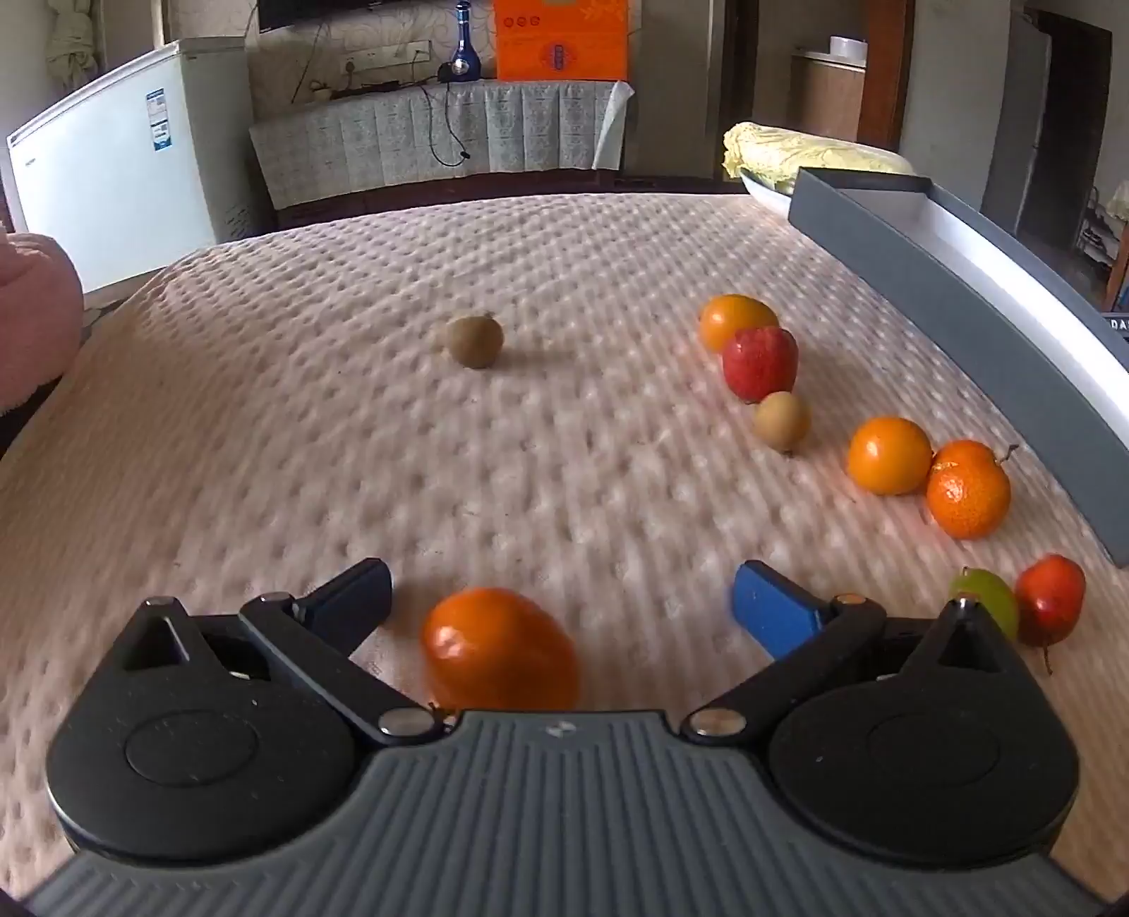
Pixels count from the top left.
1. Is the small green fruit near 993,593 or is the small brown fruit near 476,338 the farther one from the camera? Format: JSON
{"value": "small brown fruit"}
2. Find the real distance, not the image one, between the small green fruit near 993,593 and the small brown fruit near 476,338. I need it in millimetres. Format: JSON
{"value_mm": 227}
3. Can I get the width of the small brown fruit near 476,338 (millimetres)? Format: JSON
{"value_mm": 26}
